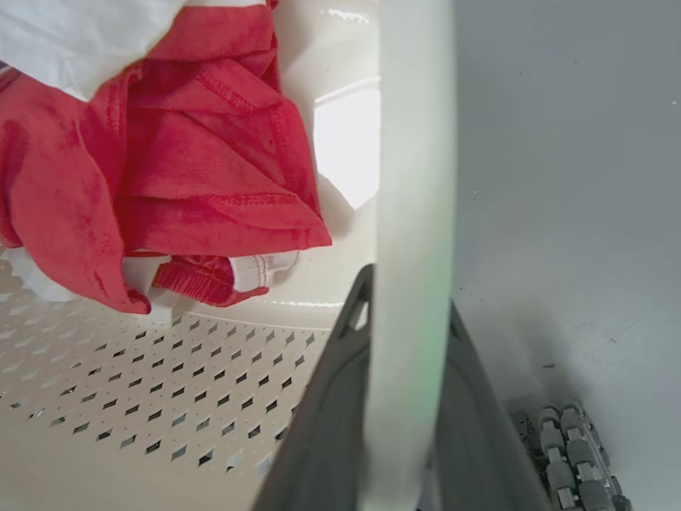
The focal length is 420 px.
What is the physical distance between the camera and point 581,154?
1.300 feet

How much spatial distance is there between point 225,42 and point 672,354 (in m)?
0.529

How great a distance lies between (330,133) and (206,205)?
0.264ft

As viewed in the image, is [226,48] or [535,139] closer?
[226,48]

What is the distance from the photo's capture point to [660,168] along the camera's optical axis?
37.5cm

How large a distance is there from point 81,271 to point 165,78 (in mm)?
108

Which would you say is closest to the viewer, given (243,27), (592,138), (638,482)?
(243,27)

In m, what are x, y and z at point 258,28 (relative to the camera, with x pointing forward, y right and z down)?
(0.228, -0.043, -0.121)

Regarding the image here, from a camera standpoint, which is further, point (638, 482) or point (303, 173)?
point (638, 482)

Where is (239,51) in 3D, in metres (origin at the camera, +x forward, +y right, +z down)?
(0.230, -0.054, -0.109)

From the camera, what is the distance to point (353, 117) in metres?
0.242

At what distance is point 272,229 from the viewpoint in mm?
245

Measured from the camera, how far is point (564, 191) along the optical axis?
1.356 ft

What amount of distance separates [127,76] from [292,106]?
0.264 ft

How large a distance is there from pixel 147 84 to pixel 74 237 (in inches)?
3.37

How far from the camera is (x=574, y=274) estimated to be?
0.437 meters

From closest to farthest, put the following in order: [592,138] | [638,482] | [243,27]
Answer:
[243,27], [592,138], [638,482]

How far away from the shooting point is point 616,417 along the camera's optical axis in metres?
0.479

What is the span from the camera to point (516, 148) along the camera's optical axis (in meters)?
0.417

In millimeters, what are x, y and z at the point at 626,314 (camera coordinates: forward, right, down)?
(432, 316, 65)

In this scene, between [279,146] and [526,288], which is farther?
[526,288]

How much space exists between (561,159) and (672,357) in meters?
0.263

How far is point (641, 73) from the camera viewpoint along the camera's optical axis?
0.358 metres
